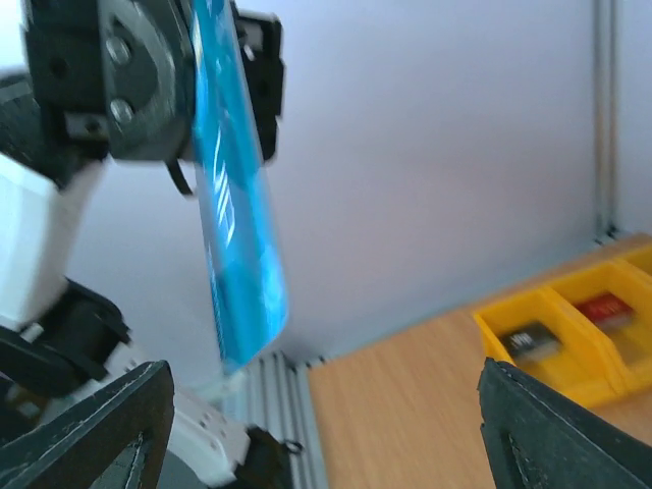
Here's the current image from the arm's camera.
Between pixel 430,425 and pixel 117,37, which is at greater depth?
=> Pixel 430,425
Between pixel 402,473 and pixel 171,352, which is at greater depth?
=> Pixel 171,352
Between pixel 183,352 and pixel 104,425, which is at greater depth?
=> Pixel 183,352
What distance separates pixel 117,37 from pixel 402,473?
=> Approximately 592 millimetres
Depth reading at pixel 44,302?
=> Approximately 355 millimetres
